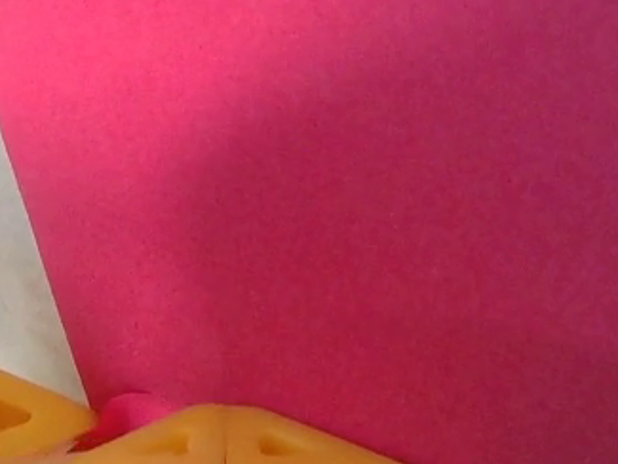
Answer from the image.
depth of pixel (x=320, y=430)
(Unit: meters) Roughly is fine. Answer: 0.08 meters
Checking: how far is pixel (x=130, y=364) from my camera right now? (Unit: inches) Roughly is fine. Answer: 4 inches
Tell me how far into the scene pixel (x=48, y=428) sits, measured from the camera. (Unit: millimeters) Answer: 94 millimeters
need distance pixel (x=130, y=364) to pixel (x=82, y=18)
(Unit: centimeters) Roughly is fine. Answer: 5 centimeters
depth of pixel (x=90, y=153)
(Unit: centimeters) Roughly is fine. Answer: 9 centimeters
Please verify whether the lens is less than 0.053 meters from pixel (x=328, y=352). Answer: nope
